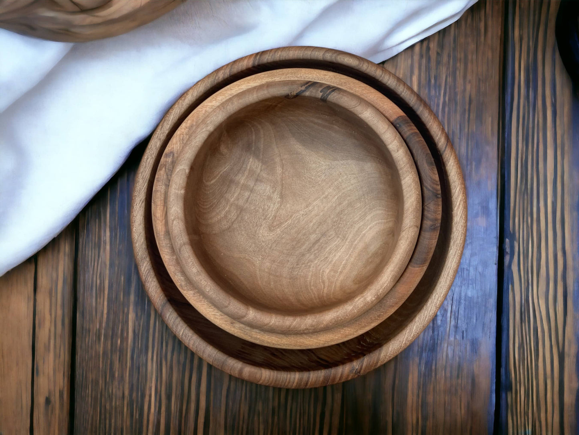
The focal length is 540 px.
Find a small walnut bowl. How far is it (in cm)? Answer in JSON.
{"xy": [292, 205], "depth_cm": 40.7}
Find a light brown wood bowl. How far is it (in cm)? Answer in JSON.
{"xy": [330, 355], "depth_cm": 40.3}
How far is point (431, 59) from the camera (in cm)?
44.8
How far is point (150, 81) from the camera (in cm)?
41.8
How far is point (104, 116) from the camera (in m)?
0.419
